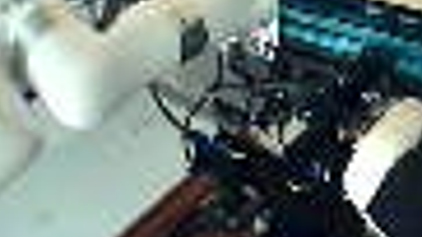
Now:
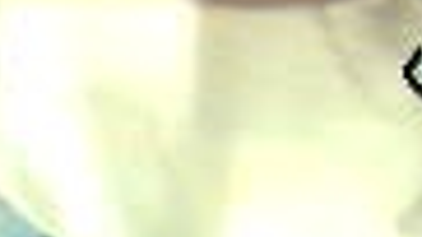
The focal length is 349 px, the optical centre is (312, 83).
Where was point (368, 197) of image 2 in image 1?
out of view
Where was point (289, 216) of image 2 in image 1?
out of view
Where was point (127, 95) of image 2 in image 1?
out of view
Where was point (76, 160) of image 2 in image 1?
out of view
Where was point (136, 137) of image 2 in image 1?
out of view
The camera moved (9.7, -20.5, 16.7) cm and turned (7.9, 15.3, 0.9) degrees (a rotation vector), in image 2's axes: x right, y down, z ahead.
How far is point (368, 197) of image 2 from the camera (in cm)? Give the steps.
In image 1: out of view, so can't triangulate
Depth by eye ≈ 11.1 cm
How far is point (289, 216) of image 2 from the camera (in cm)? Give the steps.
In image 1: out of view, so can't triangulate
Depth by eye ≈ 12.6 cm
